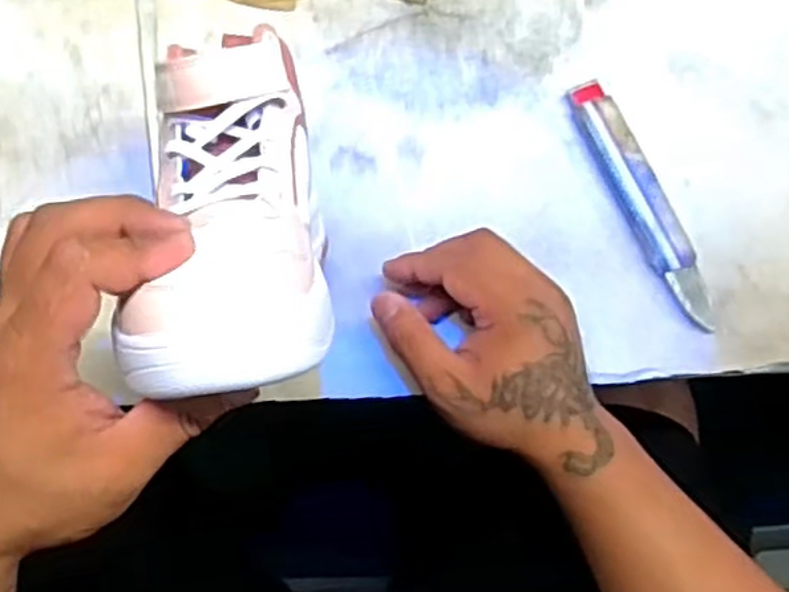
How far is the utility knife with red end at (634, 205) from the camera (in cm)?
53.1
